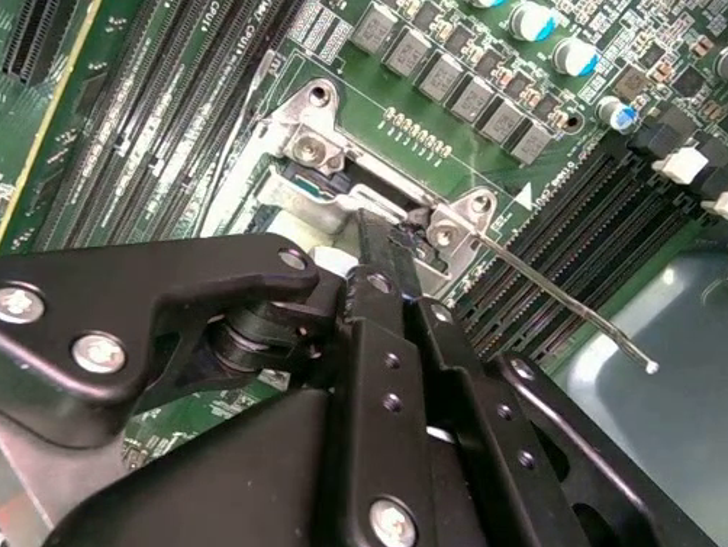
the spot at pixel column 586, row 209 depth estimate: 172 millimetres.
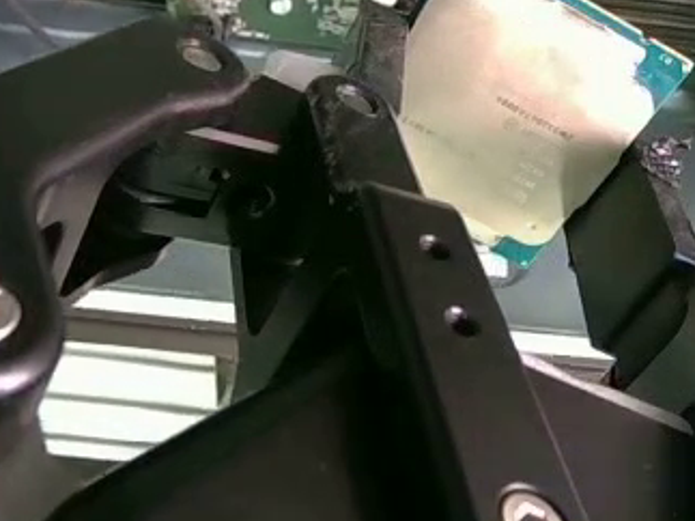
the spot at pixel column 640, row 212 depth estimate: 135 millimetres.
